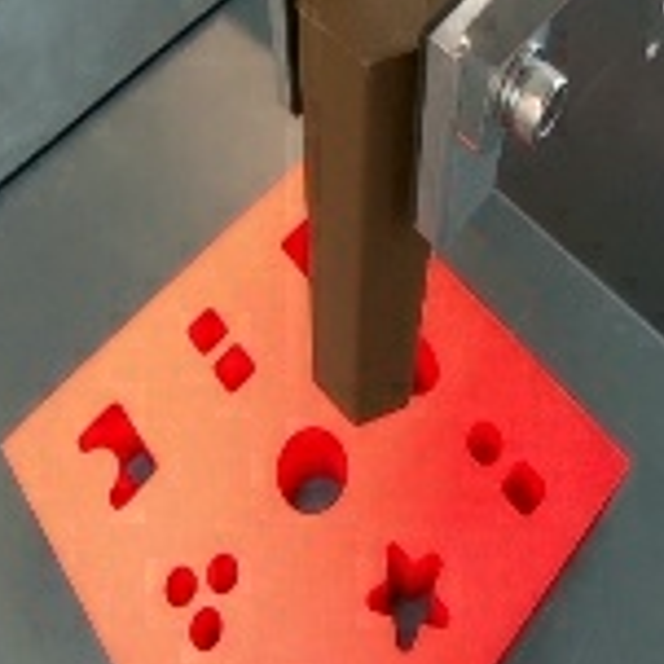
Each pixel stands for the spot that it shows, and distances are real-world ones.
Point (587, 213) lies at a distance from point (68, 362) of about 333 millimetres.
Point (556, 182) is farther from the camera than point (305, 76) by 292 millimetres.
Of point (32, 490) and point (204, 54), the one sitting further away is point (204, 54).
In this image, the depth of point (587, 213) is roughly 418 millimetres.
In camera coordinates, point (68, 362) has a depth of 439 millimetres.
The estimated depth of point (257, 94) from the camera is 523 millimetres.
